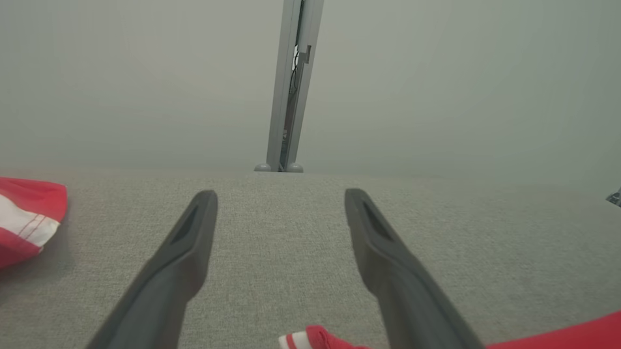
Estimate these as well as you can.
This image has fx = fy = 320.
(1) Guess how far the spot at pixel (448,79) is from the lens. Measure in inches. Reply in plain English.
Solution: It's about 28 inches away.
(2) If I'm looking through this camera, how far away is the spot at pixel (546,332), in inches? Reply in plain English.
Solution: I'd say 10 inches.
(3) Looking at this photo, would you say the spot at pixel (182,156) is nearer to the camera than the spot at pixel (545,311)?
Solution: no
(4) how far away is the spot at pixel (460,137) from the camera in this shot
Measure in inches. Reply in plain English.
Solution: About 31 inches.
(5) What's the distance to the spot at pixel (154,66) from the camera position, in inches? Reply in plain English.
Solution: Roughly 23 inches.
